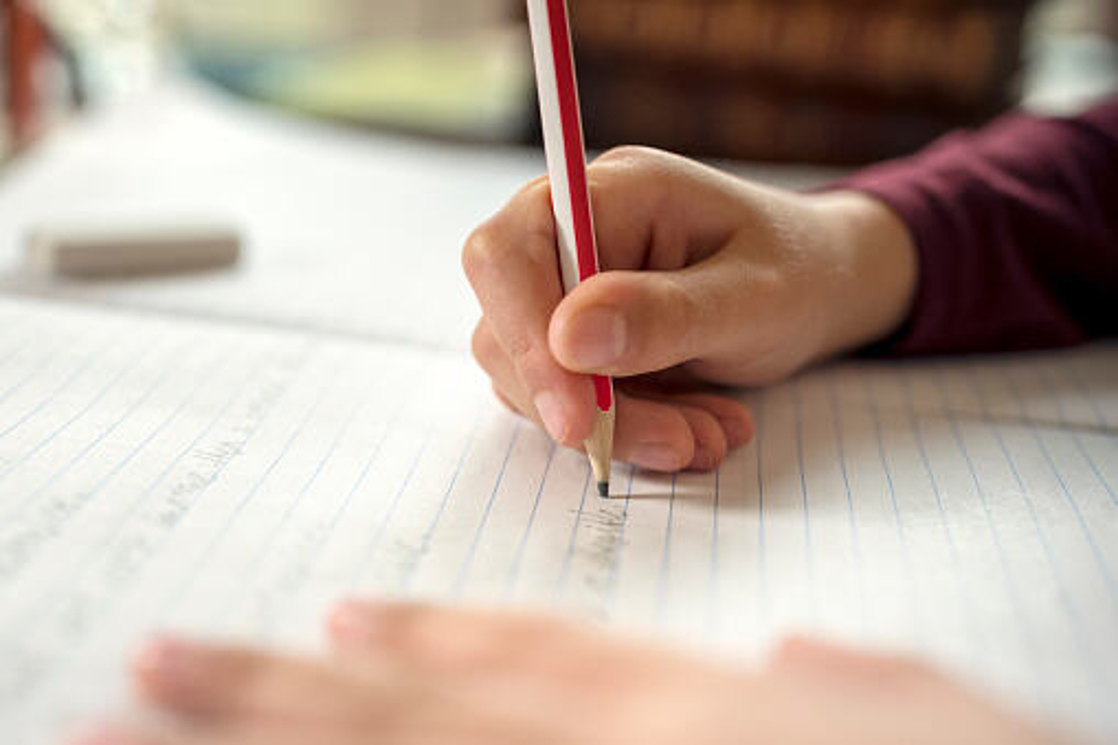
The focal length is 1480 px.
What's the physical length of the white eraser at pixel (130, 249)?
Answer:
0.056m
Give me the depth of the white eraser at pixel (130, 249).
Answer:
0.384m
